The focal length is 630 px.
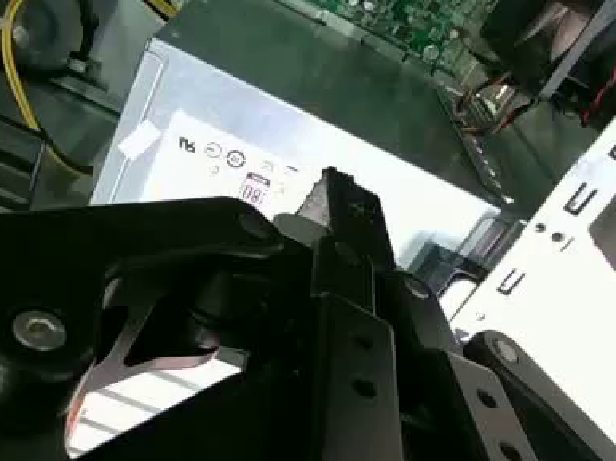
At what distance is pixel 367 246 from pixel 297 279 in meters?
0.02

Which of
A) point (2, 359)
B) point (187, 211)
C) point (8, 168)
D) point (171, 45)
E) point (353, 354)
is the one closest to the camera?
point (2, 359)

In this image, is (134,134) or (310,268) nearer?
(310,268)

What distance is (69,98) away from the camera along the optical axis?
363mm

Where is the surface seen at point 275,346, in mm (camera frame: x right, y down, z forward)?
(-6, 21, 113)

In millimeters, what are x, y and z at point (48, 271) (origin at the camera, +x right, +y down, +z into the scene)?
(-35, 6, 85)

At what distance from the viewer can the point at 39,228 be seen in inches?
3.60

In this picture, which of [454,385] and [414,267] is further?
[414,267]

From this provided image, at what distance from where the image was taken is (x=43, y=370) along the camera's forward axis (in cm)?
7.1

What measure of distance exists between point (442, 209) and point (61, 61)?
246 millimetres

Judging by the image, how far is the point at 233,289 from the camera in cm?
11.6

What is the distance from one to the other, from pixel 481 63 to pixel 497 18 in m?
0.04

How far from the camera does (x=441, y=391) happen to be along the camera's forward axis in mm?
97

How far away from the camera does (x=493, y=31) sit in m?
0.28

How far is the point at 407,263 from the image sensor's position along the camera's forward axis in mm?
239

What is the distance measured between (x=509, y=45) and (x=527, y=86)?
42 mm

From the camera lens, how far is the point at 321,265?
116 mm

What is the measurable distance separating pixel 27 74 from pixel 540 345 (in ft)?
1.26

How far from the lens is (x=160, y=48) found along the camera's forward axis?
203mm

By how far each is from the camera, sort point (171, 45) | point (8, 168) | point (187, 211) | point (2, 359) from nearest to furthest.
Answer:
point (2, 359) → point (187, 211) → point (171, 45) → point (8, 168)

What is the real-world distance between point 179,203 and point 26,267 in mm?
37

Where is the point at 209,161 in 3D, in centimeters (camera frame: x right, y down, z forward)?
(-3.4, -2.4, 22.2)

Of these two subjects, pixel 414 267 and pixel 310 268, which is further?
pixel 414 267
